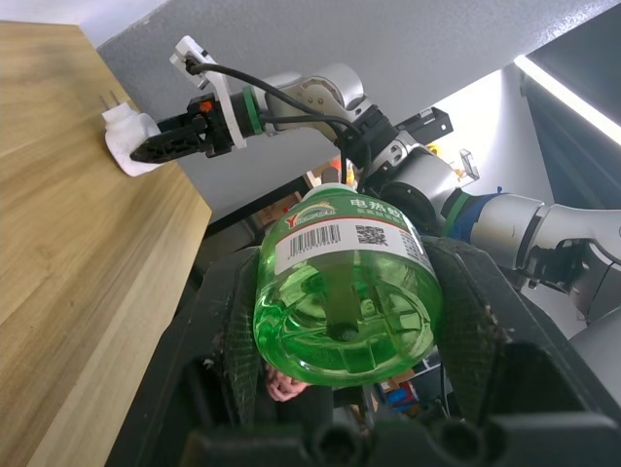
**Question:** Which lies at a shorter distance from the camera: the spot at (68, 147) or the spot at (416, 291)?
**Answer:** The spot at (416, 291)

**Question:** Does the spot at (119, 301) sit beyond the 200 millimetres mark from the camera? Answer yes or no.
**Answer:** Yes

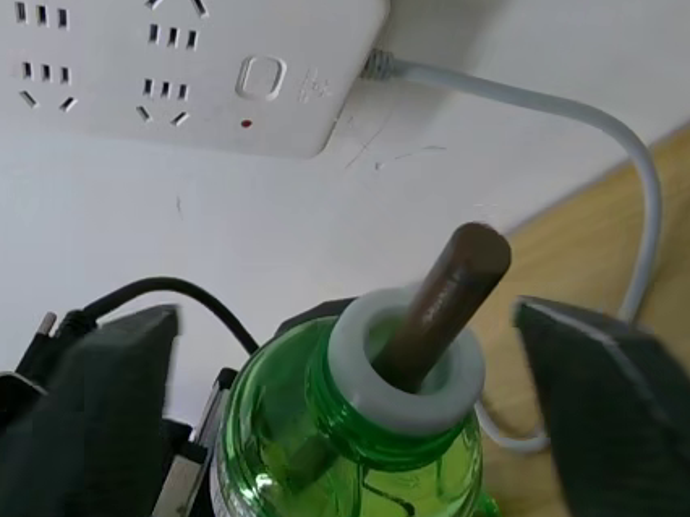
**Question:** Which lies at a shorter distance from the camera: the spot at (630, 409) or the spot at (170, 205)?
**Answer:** The spot at (630, 409)

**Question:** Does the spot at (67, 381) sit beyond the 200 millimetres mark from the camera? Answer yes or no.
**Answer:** No

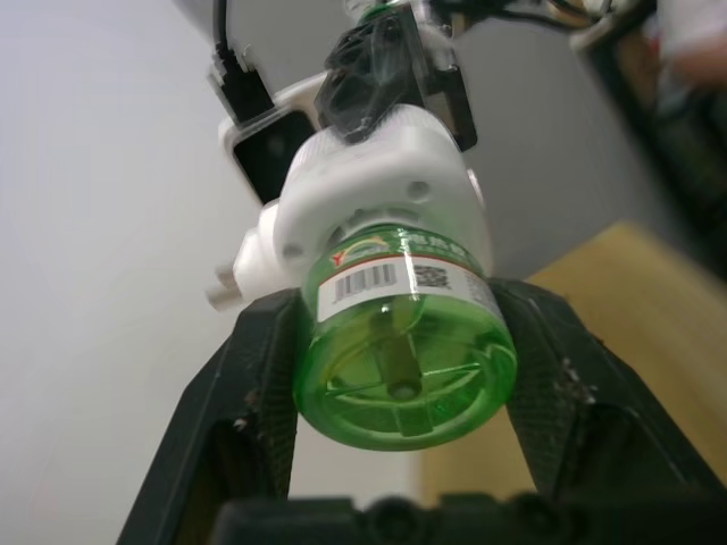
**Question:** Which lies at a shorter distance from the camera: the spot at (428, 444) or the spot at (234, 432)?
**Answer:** The spot at (234, 432)

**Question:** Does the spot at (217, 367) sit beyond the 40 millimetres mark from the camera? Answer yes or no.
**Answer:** Yes

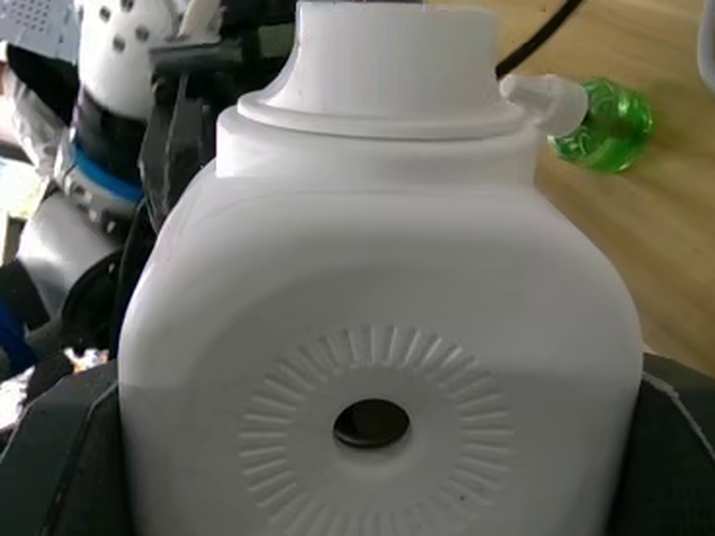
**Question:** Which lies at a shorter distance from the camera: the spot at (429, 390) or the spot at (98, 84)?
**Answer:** The spot at (429, 390)

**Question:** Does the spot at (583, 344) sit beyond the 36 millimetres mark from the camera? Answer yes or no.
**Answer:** Yes

